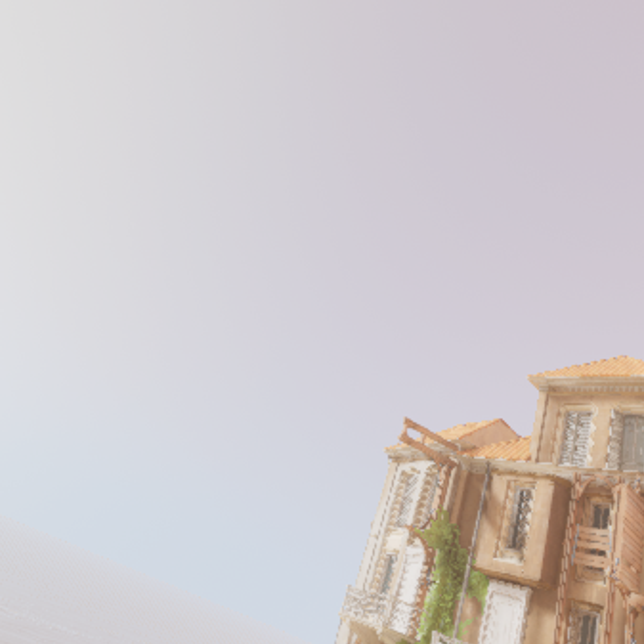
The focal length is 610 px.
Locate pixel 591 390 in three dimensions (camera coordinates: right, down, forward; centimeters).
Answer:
(1131, 279, 2637)

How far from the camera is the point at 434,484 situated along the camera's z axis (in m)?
30.3

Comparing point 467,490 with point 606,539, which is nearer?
point 606,539

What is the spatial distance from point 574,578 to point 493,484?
4551 millimetres

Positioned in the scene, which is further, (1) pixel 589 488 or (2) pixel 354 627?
(2) pixel 354 627

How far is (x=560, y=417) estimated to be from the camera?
27.0m

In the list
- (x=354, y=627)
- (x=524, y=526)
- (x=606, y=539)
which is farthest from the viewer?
(x=354, y=627)

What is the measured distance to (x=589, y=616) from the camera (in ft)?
74.8

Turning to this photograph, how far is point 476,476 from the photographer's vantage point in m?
28.1

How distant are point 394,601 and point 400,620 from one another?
2667 millimetres

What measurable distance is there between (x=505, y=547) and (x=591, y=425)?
6071 millimetres

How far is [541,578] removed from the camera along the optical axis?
77.3 ft

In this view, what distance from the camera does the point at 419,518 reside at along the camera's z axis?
2962 centimetres

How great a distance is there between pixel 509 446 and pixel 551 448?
83.9 inches

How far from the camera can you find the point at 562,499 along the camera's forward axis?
24.9 m

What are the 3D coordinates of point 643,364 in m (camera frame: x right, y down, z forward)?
(13.42, 1.66, 26.20)

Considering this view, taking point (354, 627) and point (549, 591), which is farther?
point (354, 627)

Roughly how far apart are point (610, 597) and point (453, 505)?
7182 mm

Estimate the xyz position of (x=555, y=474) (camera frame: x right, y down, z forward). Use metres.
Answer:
(9.18, 5.93, 25.00)

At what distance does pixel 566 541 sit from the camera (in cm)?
2381

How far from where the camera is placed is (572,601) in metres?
23.1

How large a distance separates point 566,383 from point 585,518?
564 centimetres

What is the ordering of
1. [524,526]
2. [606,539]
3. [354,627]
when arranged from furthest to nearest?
[354,627]
[524,526]
[606,539]
